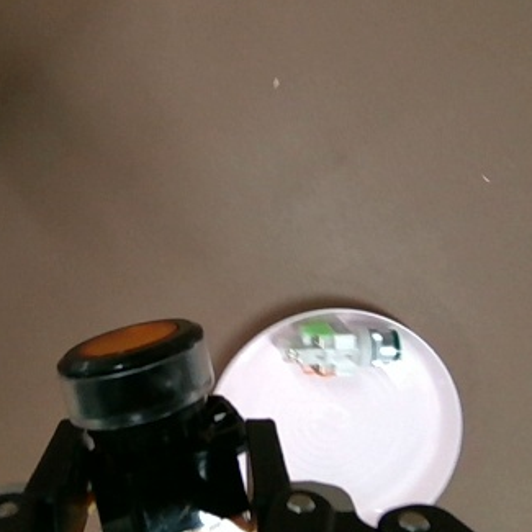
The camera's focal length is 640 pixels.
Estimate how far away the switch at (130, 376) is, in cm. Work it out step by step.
True size ≈ 3.5 cm
Opposite edges: (67, 394), (209, 354)
Apparent size = sqrt((209 - 67)^2 + (394 - 354)^2) = 148 px
Distance = focal length * true size / apparent size = 640 * 3.5 / 148 = 15.1 cm
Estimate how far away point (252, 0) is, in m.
0.440
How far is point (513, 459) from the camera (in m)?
0.482
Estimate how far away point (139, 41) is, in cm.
44.2
